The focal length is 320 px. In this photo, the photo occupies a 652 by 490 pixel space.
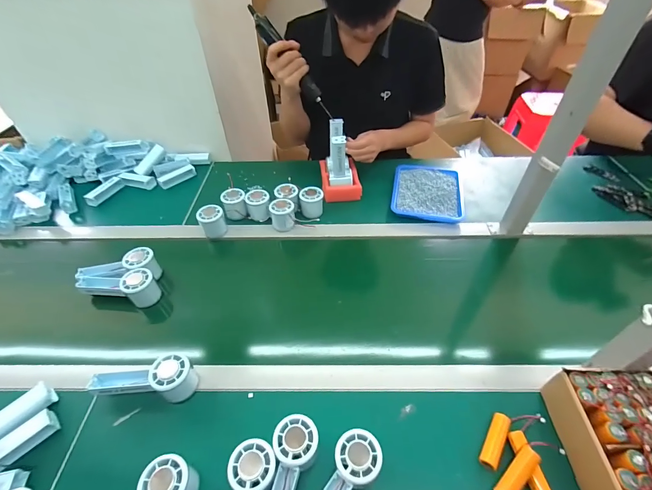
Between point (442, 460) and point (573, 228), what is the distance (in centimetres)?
59.1

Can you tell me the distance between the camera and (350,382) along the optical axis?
512 mm

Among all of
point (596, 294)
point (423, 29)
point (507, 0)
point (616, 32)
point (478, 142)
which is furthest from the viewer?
point (478, 142)

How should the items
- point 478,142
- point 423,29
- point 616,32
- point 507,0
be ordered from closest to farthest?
point 616,32 < point 423,29 < point 507,0 < point 478,142

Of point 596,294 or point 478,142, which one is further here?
point 478,142

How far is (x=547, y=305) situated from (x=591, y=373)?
48.07 inches

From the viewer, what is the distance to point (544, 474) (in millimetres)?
419

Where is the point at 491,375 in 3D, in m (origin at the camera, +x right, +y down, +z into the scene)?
(0.273, 0.216, 0.531)

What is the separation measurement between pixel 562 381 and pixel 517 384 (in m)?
0.080

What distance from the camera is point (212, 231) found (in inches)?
29.35

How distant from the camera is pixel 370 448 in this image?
404mm

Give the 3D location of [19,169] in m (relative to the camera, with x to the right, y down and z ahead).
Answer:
(-0.835, -0.205, 0.876)

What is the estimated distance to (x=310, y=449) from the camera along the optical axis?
40.8cm

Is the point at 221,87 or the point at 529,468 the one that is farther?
the point at 221,87

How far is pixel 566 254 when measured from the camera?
1.219m

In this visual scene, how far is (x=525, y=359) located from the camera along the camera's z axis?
159.8 centimetres

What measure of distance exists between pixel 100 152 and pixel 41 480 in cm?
80.3

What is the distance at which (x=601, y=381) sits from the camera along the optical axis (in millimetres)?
438

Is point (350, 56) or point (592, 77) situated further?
point (350, 56)

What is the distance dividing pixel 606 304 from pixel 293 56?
1.449m

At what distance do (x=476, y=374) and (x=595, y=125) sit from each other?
73.7cm

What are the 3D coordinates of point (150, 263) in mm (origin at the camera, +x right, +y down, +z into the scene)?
(-363, 38, 663)

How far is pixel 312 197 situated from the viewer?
0.769m
